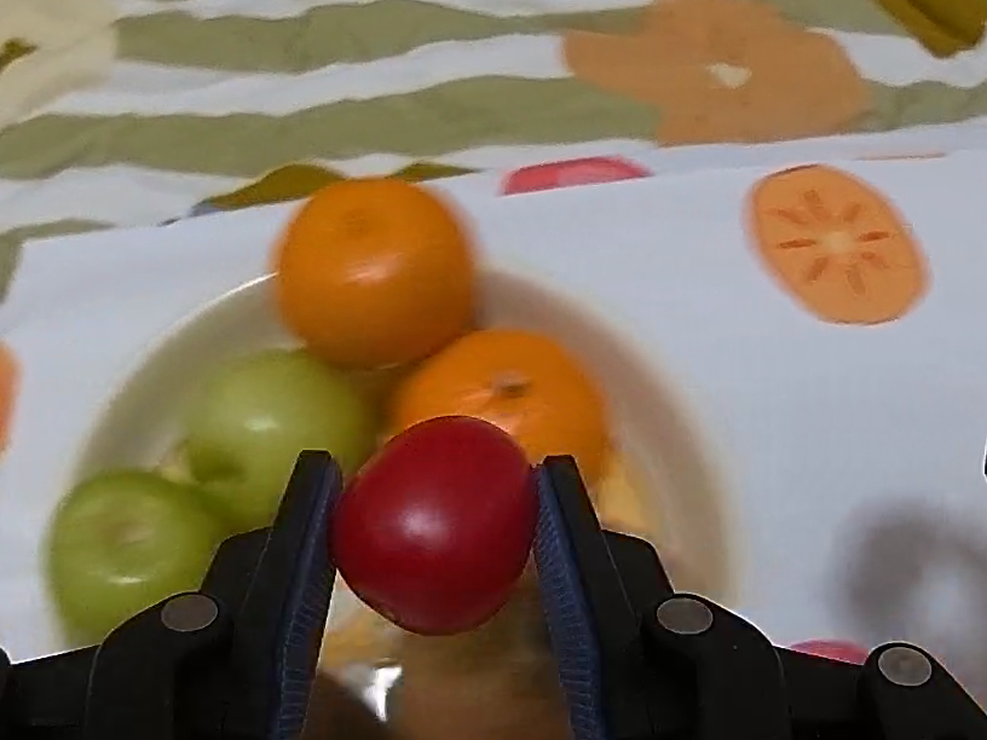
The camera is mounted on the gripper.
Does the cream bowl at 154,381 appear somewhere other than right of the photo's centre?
yes
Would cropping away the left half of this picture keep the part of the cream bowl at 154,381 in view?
no
